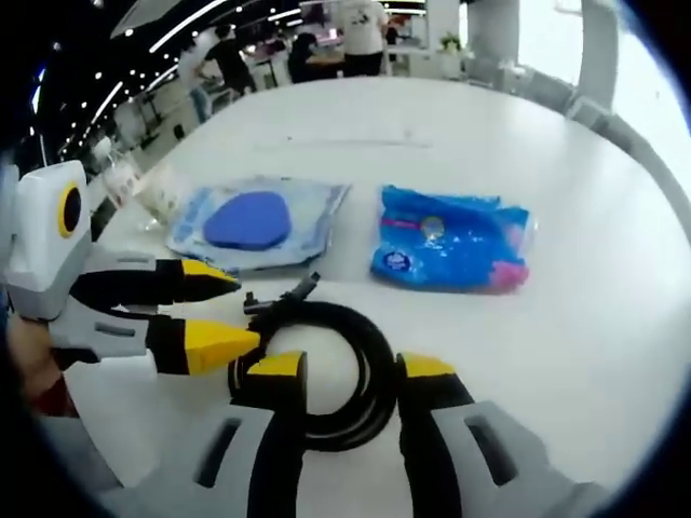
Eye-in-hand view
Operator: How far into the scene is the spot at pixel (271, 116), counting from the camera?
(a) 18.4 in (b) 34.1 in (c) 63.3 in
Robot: (a)
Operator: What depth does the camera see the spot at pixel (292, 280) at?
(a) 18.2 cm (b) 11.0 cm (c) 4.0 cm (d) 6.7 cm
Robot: (a)
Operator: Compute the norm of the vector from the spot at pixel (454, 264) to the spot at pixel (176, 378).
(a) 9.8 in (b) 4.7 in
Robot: (a)
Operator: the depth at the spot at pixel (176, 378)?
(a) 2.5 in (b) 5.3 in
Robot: (b)
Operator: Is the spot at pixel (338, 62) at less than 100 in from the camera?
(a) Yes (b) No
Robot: (a)
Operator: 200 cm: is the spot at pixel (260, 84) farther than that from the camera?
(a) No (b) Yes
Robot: (b)
